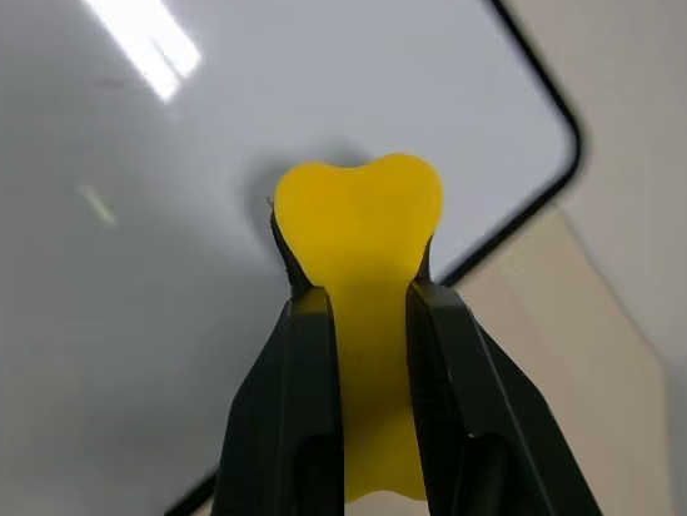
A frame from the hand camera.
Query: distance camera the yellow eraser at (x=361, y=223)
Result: 0.099 m.
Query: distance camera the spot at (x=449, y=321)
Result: 0.079 m.
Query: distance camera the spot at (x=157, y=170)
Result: 0.103 m.
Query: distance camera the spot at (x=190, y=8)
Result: 0.103 m.
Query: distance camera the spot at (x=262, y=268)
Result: 0.112 m.
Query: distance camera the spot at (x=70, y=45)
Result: 0.097 m.
